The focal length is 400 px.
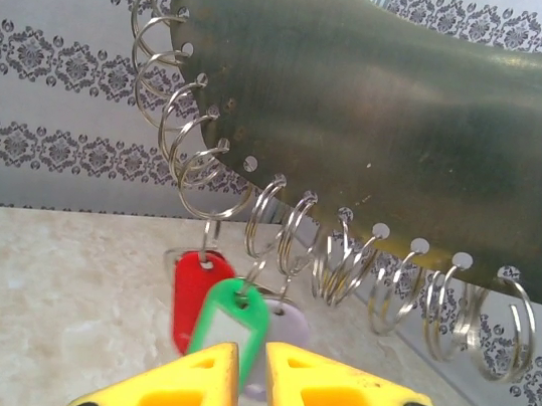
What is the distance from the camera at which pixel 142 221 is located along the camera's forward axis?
65.4 cm

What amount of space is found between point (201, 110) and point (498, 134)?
7.5 centimetres

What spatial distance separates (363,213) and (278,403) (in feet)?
0.17

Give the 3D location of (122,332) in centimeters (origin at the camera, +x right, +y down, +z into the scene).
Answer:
(-16.3, 14.2, 42.1)

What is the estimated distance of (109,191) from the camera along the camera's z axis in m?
0.68

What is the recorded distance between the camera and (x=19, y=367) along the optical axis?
1.101 ft

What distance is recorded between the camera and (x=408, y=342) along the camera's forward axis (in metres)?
0.65

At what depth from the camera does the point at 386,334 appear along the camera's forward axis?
60.4cm

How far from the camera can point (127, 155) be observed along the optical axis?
0.67 m

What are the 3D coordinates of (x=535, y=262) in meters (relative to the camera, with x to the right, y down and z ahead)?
(0.057, 0.013, 0.086)

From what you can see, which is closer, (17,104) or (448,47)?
(448,47)

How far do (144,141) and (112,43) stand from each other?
16.4cm

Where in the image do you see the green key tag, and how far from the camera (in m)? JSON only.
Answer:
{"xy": [231, 320], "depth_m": 0.109}

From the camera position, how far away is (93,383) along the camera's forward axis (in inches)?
13.83

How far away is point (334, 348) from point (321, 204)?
494 mm

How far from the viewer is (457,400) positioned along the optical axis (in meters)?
0.55

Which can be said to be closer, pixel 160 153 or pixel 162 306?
pixel 162 306

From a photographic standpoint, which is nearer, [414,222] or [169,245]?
[414,222]

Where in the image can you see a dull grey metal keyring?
(363, 118)
